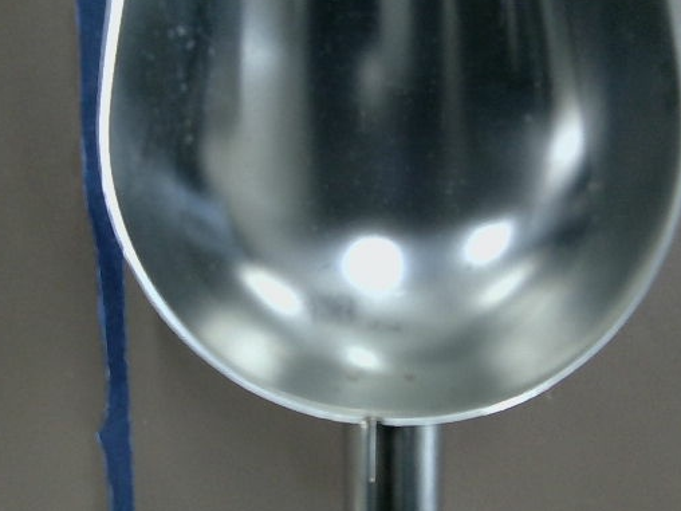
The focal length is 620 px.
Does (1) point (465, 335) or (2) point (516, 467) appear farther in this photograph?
(2) point (516, 467)

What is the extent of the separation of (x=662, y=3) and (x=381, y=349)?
9.2 cm

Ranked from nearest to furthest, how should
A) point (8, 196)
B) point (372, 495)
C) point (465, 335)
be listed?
point (372, 495) → point (465, 335) → point (8, 196)

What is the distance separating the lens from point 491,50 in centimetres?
13.4

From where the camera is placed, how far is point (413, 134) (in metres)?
0.135

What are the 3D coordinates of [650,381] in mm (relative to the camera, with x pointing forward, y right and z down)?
(176, 88, 36)

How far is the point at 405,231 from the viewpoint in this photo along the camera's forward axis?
0.432 feet

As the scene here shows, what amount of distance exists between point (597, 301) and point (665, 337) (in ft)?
0.226

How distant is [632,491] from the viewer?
180 mm

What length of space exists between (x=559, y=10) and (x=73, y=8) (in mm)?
117

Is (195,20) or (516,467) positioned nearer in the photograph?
(195,20)

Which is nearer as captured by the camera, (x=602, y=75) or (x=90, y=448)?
(x=602, y=75)

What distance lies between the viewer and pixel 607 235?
0.415ft

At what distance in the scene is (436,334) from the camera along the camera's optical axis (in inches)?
4.86

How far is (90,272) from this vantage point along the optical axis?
0.168 metres

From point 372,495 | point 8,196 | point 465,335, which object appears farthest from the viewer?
point 8,196

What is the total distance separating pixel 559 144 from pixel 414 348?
0.053 meters

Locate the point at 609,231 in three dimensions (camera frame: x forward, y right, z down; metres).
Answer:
(0.127, 0.054, -0.005)

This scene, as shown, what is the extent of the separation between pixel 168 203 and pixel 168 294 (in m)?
0.019

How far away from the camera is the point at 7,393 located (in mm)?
173

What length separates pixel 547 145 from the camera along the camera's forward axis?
132mm

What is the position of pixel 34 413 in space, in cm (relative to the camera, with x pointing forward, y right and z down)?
(17.4, -8.7, 4.5)
